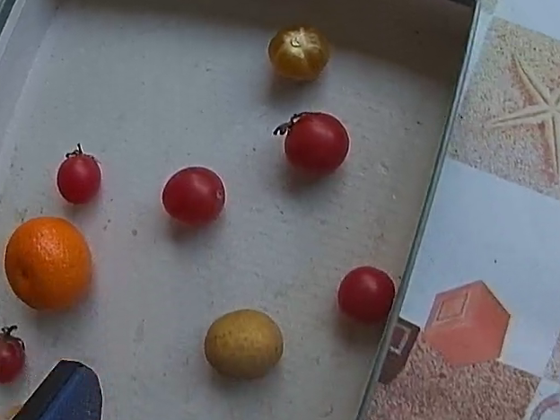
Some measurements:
In screen terms, is the tan round fruit at (241,343) up or down from the red tomato at (191,197)?
Answer: down
Is the tan round fruit at (241,343) too wide for gripper fingers that max out at 1 cm? (yes/no)
Answer: Yes
Is the red tomato at (191,197) too wide to fit between the fingers when they open to 1 cm? (yes/no)
Answer: Yes
With the wrist camera held in place, toward which side should the red tomato at (191,197) be moved to centre it horizontally in the image?
Answer: right
